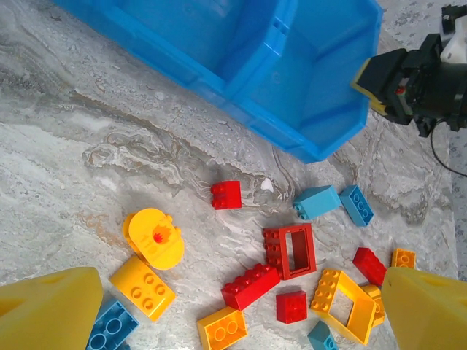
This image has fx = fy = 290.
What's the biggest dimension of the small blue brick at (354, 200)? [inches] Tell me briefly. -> close to 2.8 in
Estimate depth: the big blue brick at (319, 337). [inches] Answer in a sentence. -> The depth is 15.1 in.
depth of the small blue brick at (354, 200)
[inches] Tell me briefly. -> About 17.9 in from the camera.
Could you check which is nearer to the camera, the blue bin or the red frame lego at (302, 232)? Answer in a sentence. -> The red frame lego is the nearer one.
